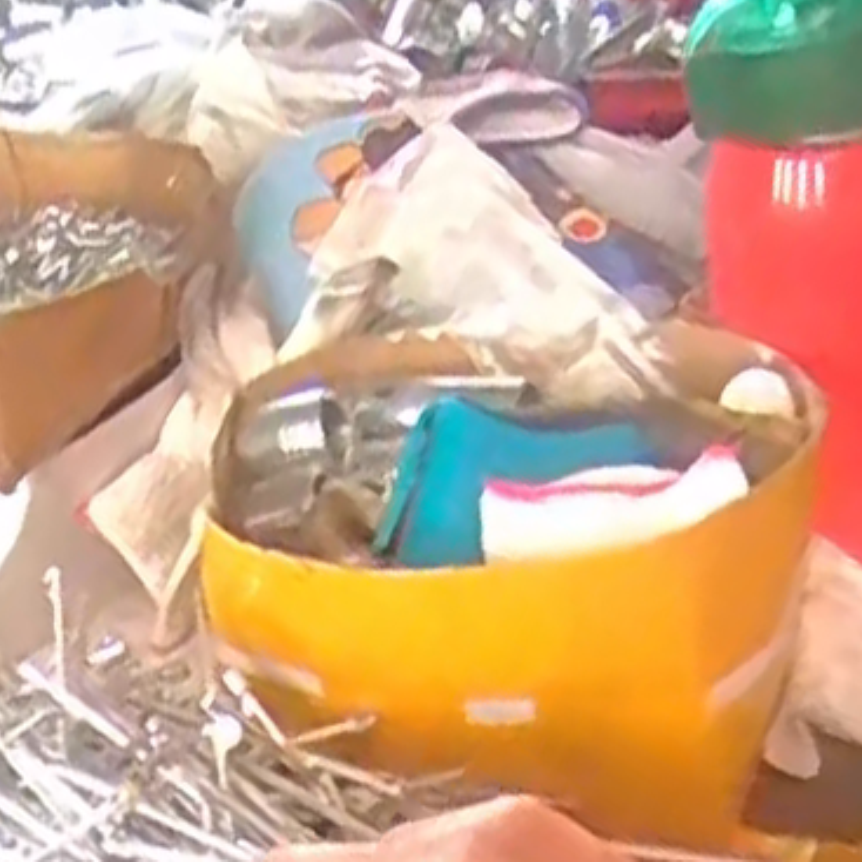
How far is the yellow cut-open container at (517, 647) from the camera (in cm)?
46.1
